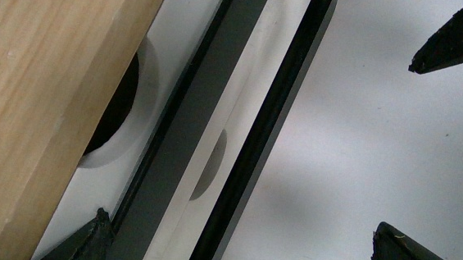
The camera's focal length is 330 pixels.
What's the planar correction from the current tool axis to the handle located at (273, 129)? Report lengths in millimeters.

You'd move 14 millimeters right and 20 millimeters up.

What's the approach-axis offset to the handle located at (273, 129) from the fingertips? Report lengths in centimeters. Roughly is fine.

Estimated 2 centimeters.

